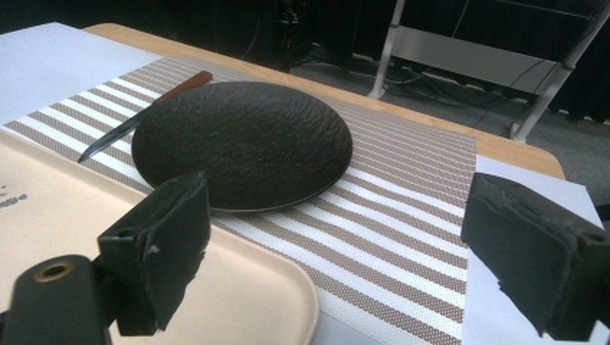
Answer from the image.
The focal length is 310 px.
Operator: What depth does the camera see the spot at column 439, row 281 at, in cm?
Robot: 23.1 centimetres
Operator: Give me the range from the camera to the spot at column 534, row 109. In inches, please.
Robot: 55.8 inches
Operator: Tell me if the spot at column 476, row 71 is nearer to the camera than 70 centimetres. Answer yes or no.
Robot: no
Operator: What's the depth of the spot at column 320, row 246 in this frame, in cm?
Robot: 24.5 centimetres
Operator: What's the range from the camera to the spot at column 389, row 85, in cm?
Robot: 186.3 centimetres
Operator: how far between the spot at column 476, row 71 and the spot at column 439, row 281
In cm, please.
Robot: 153.7 centimetres
